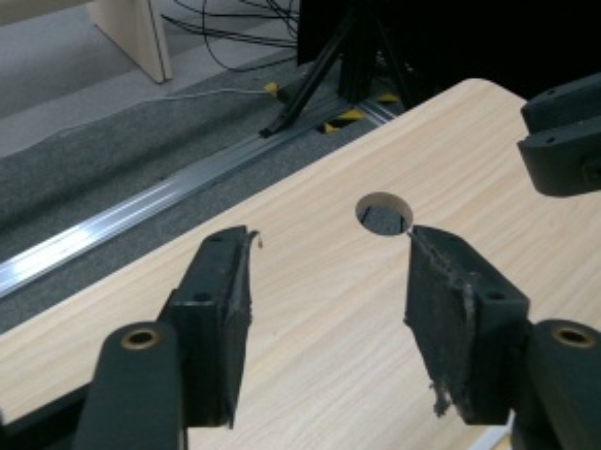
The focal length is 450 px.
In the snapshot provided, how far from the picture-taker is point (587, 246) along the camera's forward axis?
372 mm

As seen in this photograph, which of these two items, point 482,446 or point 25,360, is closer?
point 482,446

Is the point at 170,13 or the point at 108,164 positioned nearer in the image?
the point at 108,164

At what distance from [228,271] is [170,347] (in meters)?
0.02

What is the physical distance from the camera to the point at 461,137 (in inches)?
17.92

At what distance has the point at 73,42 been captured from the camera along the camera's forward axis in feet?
5.51

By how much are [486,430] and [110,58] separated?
1.73m

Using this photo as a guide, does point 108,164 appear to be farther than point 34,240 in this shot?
Yes

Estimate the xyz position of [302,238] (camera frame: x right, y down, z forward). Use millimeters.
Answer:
(2, 11, 365)

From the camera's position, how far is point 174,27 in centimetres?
176.5

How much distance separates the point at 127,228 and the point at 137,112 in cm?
48.0

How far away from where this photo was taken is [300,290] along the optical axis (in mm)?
334

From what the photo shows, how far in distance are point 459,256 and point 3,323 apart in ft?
3.68

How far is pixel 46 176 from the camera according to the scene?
1232 mm

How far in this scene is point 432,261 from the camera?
0.09m

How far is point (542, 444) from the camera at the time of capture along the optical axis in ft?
0.21

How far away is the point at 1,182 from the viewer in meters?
1.21

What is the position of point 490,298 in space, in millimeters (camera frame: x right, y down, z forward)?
(31, 12, 72)

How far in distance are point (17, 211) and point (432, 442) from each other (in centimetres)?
121.2

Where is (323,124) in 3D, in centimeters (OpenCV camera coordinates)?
(7.2, -31.7, 142.6)

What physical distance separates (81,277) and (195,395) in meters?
1.09

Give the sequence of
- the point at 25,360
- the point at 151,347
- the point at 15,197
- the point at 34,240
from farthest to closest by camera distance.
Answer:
the point at 15,197
the point at 34,240
the point at 25,360
the point at 151,347

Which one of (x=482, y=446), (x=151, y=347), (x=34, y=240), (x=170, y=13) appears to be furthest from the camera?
(x=170, y=13)
